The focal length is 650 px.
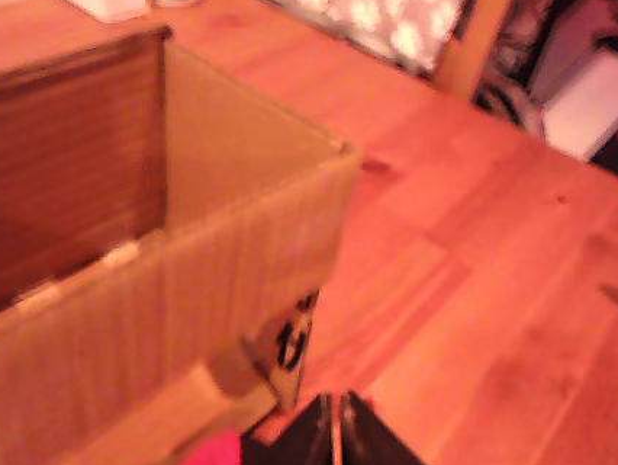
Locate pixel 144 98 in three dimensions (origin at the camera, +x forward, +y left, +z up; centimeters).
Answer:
(29.0, 7.2, 5.8)

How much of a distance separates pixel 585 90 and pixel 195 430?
1.36 m

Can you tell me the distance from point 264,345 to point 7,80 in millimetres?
172

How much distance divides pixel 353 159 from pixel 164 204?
13.7 centimetres

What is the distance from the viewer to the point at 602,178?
1.896ft

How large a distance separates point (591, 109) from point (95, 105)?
4.308ft

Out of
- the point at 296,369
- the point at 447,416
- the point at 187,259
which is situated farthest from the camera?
the point at 447,416

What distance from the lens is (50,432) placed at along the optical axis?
196mm

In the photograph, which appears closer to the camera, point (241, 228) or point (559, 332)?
point (241, 228)

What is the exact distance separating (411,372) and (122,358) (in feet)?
0.74

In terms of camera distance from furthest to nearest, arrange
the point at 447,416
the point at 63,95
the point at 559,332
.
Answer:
the point at 559,332, the point at 447,416, the point at 63,95

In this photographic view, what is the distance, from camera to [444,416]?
369 mm

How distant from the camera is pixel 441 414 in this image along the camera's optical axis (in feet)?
1.21

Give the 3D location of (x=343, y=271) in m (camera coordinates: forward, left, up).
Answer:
(0.444, -0.023, -0.026)

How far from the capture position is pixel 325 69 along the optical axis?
644 mm

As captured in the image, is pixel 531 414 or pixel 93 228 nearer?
pixel 93 228

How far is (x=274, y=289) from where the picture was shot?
0.26 metres

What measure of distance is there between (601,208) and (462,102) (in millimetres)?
170

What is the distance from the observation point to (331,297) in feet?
1.39

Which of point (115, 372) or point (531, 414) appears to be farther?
point (531, 414)

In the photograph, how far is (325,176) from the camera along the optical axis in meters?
0.23

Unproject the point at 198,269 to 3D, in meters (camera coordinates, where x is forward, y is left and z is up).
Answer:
(0.207, 0.035, -0.012)

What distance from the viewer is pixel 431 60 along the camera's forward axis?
0.68m
